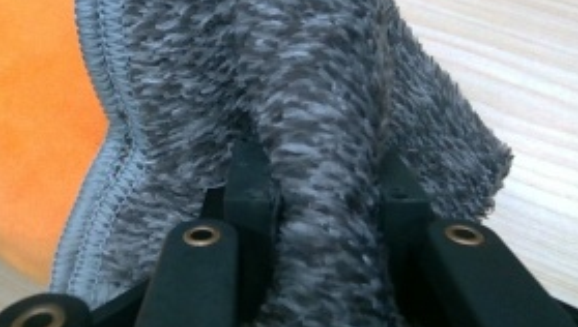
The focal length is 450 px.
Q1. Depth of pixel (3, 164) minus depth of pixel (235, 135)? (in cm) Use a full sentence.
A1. The depth of pixel (3, 164) exceeds that of pixel (235, 135) by 2.2 cm.

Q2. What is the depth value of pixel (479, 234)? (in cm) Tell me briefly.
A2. The image puts pixel (479, 234) at a depth of 7.4 cm.

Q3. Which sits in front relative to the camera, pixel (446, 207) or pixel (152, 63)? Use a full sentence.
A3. Of pixel (152, 63) and pixel (446, 207), the one nearer the lens is pixel (152, 63).

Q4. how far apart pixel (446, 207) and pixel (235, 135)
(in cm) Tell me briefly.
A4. As the crow flies, pixel (446, 207) to pixel (235, 135) is 6.7 cm.

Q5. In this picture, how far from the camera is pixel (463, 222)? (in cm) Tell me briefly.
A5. The depth of pixel (463, 222) is 7.7 cm.

